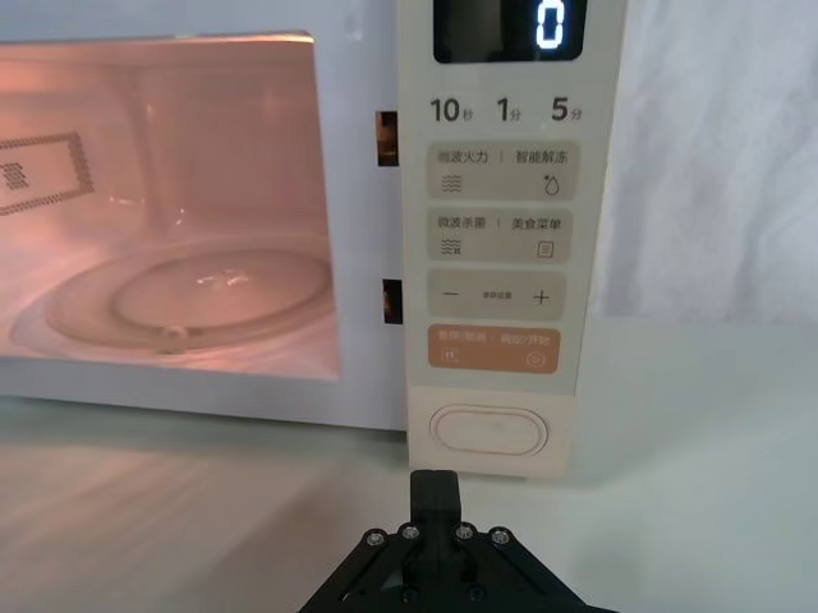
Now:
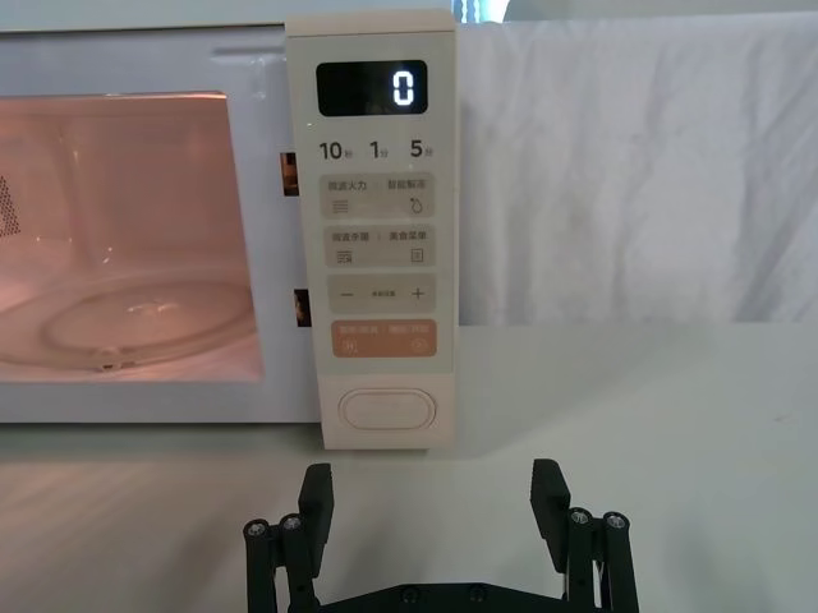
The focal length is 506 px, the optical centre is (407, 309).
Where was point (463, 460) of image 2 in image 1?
[571, 491]
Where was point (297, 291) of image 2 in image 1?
[386, 281]
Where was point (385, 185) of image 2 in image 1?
[512, 158]
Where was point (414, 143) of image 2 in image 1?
[558, 102]
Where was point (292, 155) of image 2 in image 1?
[391, 114]
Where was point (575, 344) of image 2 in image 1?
[697, 345]
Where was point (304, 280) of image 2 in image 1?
[398, 269]
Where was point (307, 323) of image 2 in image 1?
[396, 320]
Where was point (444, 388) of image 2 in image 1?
[560, 412]
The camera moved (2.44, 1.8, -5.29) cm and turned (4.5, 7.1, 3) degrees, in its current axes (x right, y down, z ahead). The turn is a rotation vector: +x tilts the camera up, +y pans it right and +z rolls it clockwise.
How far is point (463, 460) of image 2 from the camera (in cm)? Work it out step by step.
Match in image 1: (571, 491)
Lens distortion: small
With the camera's turn undone = (571, 491) rotated by (-4.5, -7.1, -3) degrees = (518, 523)
Shift in y = 523 - 460 = 63 px
Pixels from centre = 523 - 309 = 214 px
Depth = (focal length · move down - pixels from centre · move ahead) / shift = (506 · 1.8 - 214 · (-5.29)) / 63 = (910.8 - (-1132.06)) / 63 = 2042.86 / 63 = 32.4 cm
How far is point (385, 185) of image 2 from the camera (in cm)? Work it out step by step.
Match in image 1: (512, 158)
Lens distortion: small
With the camera's turn undone = (512, 158) rotated by (-4.5, -7.1, -3) degrees = (440, 199)
Shift in x = 440 - 385 = 55 px
Pixels from centre = 440 - 407 = 33 px
Depth = (focal length · move right - pixels from centre · move ahead) / shift = (506 · 2.44 - 33 · (-5.29)) / 55 = (1234.64 - (-174.57)) / 55 = 1409.21 / 55 = 25.6 cm
